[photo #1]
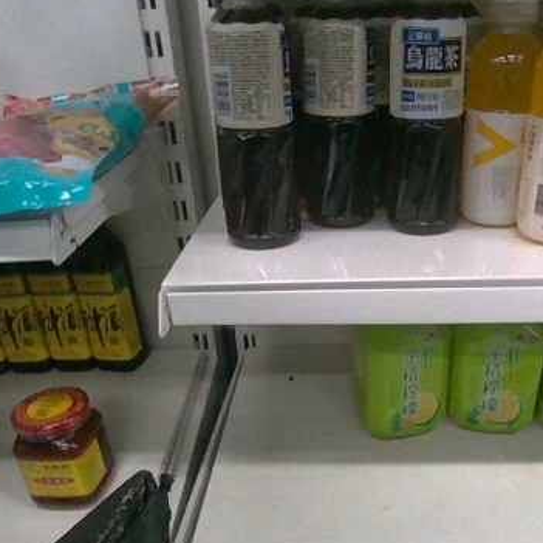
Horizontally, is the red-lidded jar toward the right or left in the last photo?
left
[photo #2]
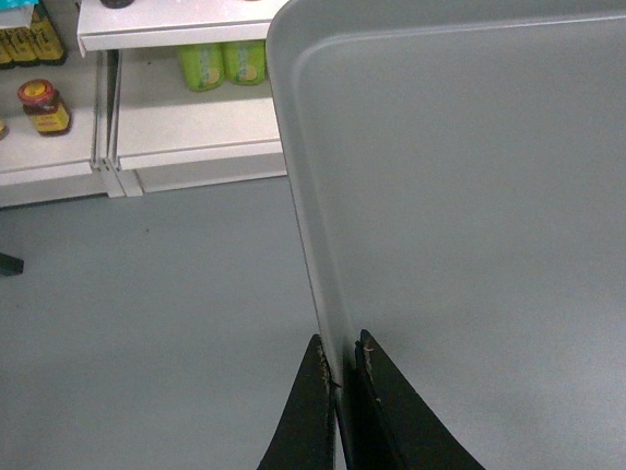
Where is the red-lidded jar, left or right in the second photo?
left
